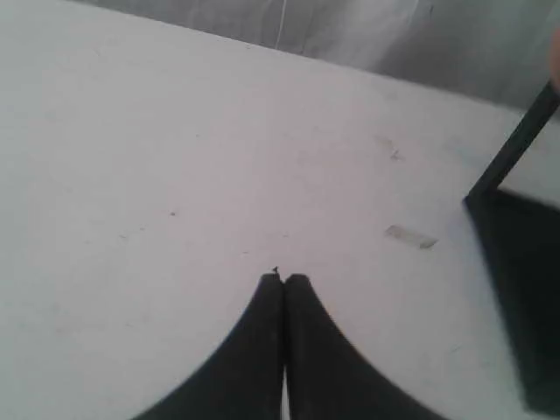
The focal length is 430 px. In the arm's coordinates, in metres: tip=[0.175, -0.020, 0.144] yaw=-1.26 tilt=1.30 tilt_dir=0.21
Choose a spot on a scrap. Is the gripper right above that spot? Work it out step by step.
Scrap: at (411, 237)
Where the gripper would land: below the picture
Gap right in the picture ≈ 0.186 m
Gap up in the picture ≈ 0.230 m
Picture right, in the arm's axes = (cos(yaw), sin(yaw)) = (cos(-1.26), sin(-1.26)) = (0.306, -0.952)
Picture up, in the arm's axes = (-sin(yaw), cos(yaw)) = (0.952, 0.306)
Move = gap right × picture right + gap up × picture up = 0.186 × (0.306, -0.952) + 0.230 × (0.952, 0.306) = (0.276, -0.107) m
New position = tip + move = (0.175, -0.020) + (0.276, -0.107) = (0.451, -0.127) m
Length of the move = √(0.276² + (-0.107)²) = 0.296 m
Lined up (within 0.02 m)? 0.296 ≥ 0.02, so no
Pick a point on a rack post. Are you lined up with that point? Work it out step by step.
Rack post: at (516, 144)
Where the gripper would land: below the picture
Gap right in the picture ≈ 0.260 m
Gap up in the picture ≈ 0.292 m
Picture right, in the arm's axes = (cos(yaw), sin(yaw)) = (cos(-1.26), sin(-1.26)) = (0.306, -0.952)
Picture up, in the arm's axes = (-sin(yaw), cos(yaw)) = (0.952, 0.306)
Move = gap right × picture right + gap up × picture up = 0.260 × (0.306, -0.952) + 0.292 × (0.952, 0.306) = (0.358, -0.158) m
New position = tip + move = (0.175, -0.020) + (0.358, -0.158) = (0.533, -0.178) m
Length of the move = √(0.358² + (-0.158)²) = 0.391 m
Lined up (within 0.02 m)? 0.391 ≥ 0.02, so no
